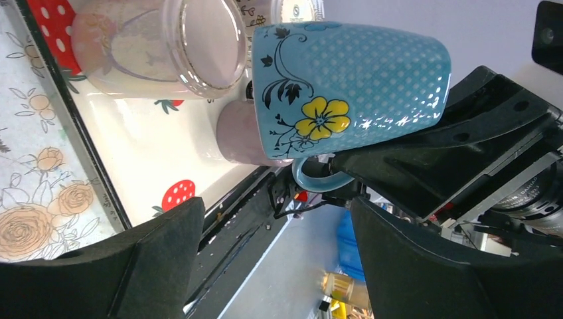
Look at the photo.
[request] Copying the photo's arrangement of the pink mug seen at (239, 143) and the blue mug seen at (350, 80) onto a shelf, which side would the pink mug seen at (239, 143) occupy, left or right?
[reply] left
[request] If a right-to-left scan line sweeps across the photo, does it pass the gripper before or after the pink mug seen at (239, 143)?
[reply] before
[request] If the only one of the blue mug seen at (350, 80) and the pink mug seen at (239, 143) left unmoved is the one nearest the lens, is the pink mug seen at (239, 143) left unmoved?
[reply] no
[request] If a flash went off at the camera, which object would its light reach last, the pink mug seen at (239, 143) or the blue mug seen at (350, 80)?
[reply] the pink mug
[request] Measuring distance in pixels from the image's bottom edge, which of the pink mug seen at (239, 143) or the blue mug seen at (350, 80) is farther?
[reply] the blue mug
